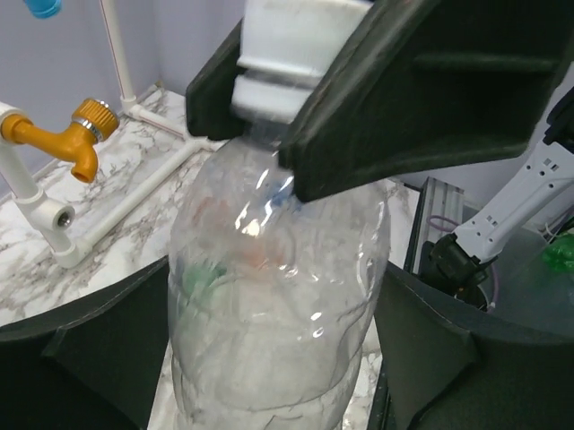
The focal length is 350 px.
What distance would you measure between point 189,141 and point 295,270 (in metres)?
0.74

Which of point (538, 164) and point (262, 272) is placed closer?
point (262, 272)

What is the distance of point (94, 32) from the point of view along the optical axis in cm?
67.5

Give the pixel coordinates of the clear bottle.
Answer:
[269,305]

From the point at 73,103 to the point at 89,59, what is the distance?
9.2cm

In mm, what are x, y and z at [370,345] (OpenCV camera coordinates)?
(133, 207, 575)

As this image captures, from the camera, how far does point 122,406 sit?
99 millimetres

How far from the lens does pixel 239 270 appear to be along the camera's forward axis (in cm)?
8.8

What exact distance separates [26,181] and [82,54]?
384 mm

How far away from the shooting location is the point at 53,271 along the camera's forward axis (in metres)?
0.56

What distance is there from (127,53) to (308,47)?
86.5cm

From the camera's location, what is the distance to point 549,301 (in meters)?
0.69

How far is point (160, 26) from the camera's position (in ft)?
2.73

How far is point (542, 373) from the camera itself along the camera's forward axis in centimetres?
5.0

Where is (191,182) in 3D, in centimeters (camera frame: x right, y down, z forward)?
(-20.3, -7.7, 72.5)

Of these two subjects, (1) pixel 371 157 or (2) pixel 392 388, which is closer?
(1) pixel 371 157

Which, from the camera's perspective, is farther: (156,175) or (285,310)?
(156,175)

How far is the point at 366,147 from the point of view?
0.07 m
